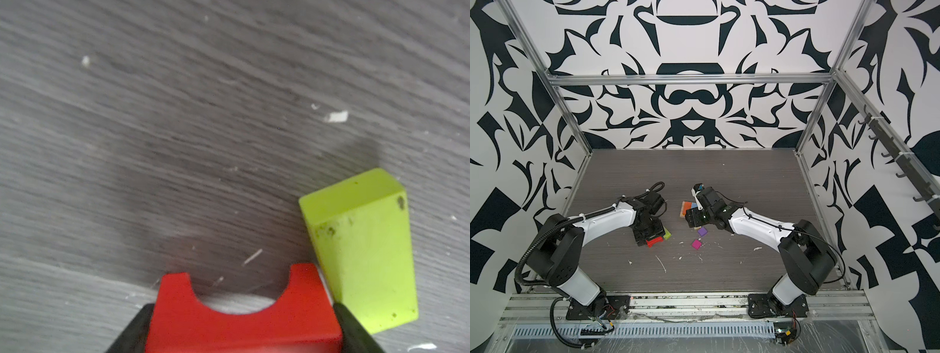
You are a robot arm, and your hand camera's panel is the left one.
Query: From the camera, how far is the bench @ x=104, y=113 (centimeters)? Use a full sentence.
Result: Measured from the camera, the bench @ x=104, y=113 is 7.3 cm away.
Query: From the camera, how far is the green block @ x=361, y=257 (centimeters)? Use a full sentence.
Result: Measured from the camera, the green block @ x=361, y=257 is 8.2 cm away.
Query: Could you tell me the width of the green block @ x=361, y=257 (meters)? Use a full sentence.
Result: Edge to edge, the green block @ x=361, y=257 spans 0.030 m.
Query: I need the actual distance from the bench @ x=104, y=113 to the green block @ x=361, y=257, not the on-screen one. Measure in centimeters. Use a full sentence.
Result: The green block @ x=361, y=257 lies at a distance from the bench @ x=104, y=113 of about 8.8 cm.
